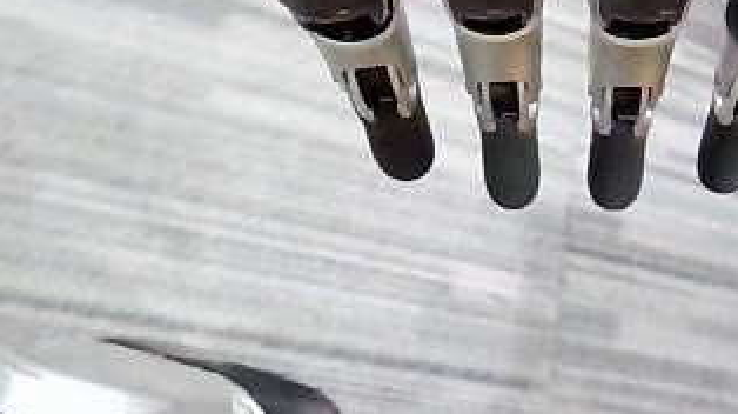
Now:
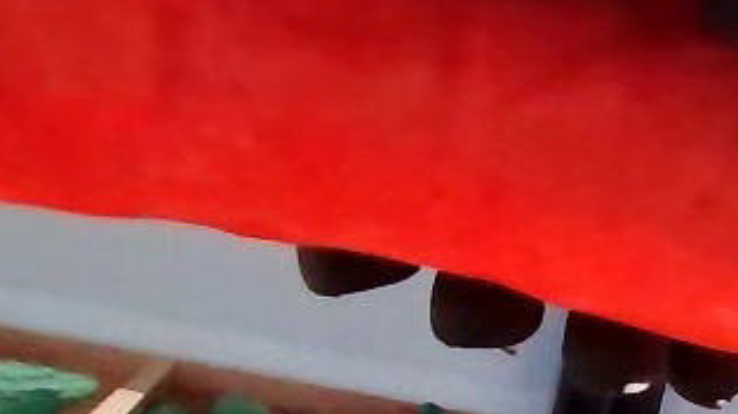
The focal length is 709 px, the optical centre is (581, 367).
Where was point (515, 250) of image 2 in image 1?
moved
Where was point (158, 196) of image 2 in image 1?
moved
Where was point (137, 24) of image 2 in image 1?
moved
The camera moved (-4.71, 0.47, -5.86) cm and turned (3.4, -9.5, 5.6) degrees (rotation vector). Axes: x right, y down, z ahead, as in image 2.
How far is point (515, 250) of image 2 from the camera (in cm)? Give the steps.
Match in image 1: it moved, so can't triangulate
Depth by eye: about 7.8 cm
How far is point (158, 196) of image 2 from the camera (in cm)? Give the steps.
Match in image 1: it moved, so can't triangulate
Depth by eye: about 7.4 cm
